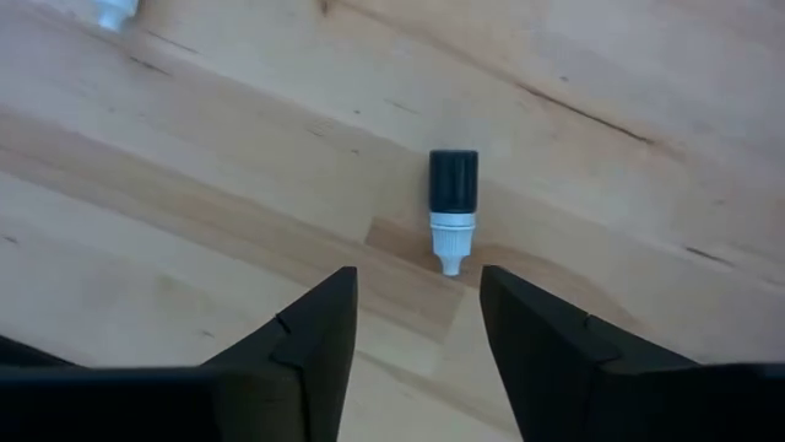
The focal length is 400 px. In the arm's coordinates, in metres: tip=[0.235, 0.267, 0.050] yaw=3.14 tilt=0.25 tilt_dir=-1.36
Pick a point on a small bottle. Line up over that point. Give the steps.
Small bottle: at (454, 163)
Spot straight below the gripper: (423, 245)
Error right in the image ≈ 0.011 m
Error up in the image ≈ 0.034 m
Image right, in the arm's axes = (cos(yaw), sin(yaw)) = (cos(3.14), sin(3.14)) = (-1.000, 0.002)
Image up, in the arm's axes = (-sin(yaw), cos(yaw)) = (-0.002, -1.000)
Move = error right · image right + error up · image up = 0.011 · (-1.000, 0.002) + 0.034 · (-0.002, -1.000) = (-0.011, -0.034) m
Goal = tip + move = (0.235, 0.267) + (-0.011, -0.034) = (0.224, 0.233) m
Distance to move = √((-0.011)² + (-0.034)²) = 0.036 m
Lined up already (within 0.02 m)? 0.036 ≥ 0.02, so no
